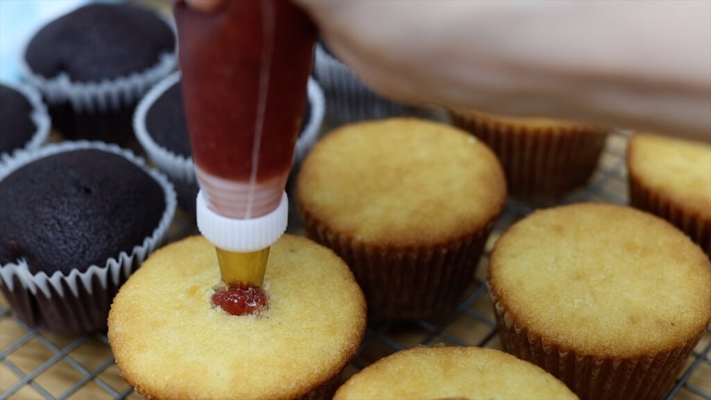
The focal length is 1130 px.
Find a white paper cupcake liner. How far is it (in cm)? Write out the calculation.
Pixel: (185, 164)
Edge pixels: (143, 148), (322, 122)
Span in pixels = √((322 - 143)² + (148 - 122)²) = 181 px
True span ≈ 6.8 cm
Distance from the camera = focal length × true span / span in pixels = 1130 × 6.8 / 181 = 42.5 cm
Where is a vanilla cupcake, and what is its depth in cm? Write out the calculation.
Pixel: (403, 210)
Edge pixels: (326, 136), (471, 277)
Span in pixels = √((471 - 326)² + (277 - 136)²) = 202 px
True span ≈ 6.8 cm
Distance from the camera = focal length × true span / span in pixels = 1130 × 6.8 / 202 = 38.0 cm
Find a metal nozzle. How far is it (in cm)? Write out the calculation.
Pixel: (242, 266)
Edge pixels: (219, 264), (266, 267)
Span in pixels = √((266 - 219)² + (267 - 264)²) = 47 px
True span ≈ 1.3 cm
Distance from the camera = focal length × true span / span in pixels = 1130 × 1.3 / 47 = 31.3 cm
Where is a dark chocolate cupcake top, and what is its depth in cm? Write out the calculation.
Pixel: (176, 123)
Edge pixels: (146, 121), (309, 117)
Span in pixels = √((309 - 146)² + (121 - 117)²) = 163 px
True span ≈ 6.2 cm
Distance from the camera = focal length × true span / span in pixels = 1130 × 6.2 / 163 = 43.0 cm
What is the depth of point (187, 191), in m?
0.42
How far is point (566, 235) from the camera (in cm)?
36.2
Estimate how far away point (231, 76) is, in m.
0.26
